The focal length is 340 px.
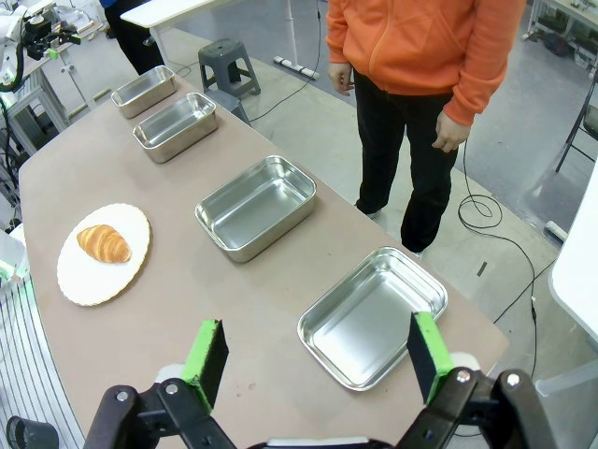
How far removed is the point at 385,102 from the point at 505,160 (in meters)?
1.16

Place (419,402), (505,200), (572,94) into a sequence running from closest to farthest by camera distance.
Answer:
1. (419,402)
2. (505,200)
3. (572,94)

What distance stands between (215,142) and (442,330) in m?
0.58

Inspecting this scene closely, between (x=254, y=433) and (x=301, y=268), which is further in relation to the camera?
(x=301, y=268)

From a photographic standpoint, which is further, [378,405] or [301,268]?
[301,268]

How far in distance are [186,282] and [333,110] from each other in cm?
181.0

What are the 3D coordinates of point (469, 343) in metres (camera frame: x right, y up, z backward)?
(0.241, -0.159, -0.418)

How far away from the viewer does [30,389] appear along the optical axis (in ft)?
1.83

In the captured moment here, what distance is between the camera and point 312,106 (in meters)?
2.11

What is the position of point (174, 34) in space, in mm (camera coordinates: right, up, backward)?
(-1442, 2270, -3234)

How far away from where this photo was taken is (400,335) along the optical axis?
44.1 cm

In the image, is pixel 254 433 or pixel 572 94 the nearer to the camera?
pixel 254 433

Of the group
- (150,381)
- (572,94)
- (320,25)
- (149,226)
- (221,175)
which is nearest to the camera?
(150,381)

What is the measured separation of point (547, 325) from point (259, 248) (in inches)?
54.34

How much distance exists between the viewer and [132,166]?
70.1cm

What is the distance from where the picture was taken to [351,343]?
0.44 metres

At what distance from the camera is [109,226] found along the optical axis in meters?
0.58

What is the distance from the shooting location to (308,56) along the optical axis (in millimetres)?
2466

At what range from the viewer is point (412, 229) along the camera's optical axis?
4.348 feet

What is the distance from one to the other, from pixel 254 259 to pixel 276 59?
240.5cm

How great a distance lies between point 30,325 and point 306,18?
11.175 feet

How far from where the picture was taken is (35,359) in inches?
23.67

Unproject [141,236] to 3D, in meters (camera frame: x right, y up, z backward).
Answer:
(-0.288, -0.008, -0.569)
